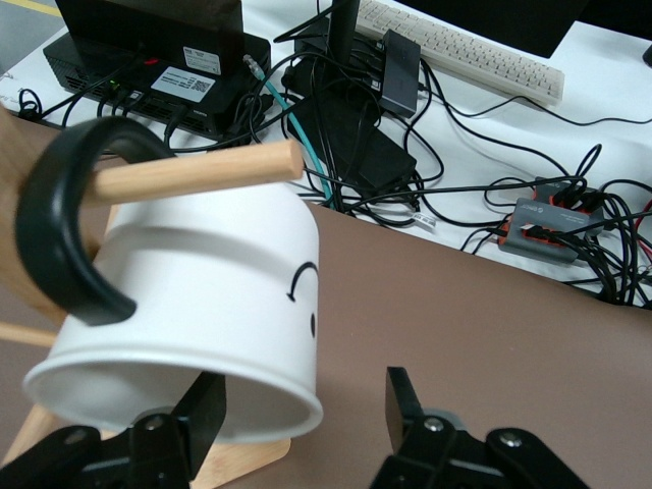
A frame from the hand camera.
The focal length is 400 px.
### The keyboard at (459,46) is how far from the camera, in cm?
I'd say 71.1 centimeters.

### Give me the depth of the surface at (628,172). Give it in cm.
Close to 63.0 centimeters.

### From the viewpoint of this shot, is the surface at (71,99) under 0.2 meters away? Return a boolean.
false

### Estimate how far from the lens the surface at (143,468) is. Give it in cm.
Estimated at 8.8 centimeters.

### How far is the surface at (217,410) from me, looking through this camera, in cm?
I'd estimate 14.9 centimeters.

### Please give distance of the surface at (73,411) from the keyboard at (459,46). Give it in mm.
It's about 783 millimeters.

